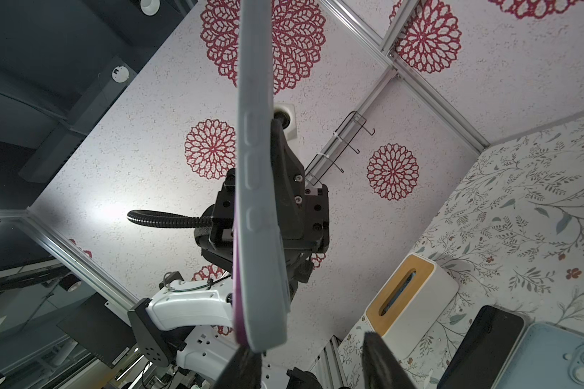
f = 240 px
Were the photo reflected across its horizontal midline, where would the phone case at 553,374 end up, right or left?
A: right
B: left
A: right
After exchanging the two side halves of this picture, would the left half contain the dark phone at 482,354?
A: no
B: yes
B: yes
